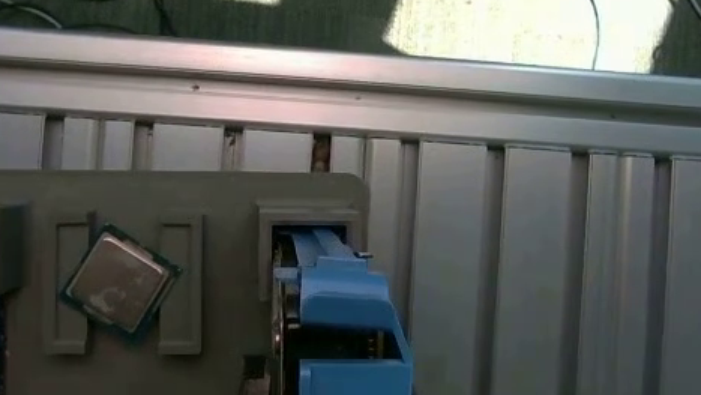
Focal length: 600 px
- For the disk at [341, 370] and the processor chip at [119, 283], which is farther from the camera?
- Of the two, the disk at [341, 370] and the processor chip at [119, 283], the farther is the processor chip.
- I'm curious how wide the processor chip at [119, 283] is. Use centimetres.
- A gripper closing on the processor chip at [119, 283] needs an opening of about 3.7 cm.
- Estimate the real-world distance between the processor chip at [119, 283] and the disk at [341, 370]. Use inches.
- The estimated distance from the disk at [341, 370] to the processor chip at [119, 283] is 6.2 in.
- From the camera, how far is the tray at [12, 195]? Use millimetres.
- In camera coordinates, the tray at [12, 195] has a depth of 249 mm.
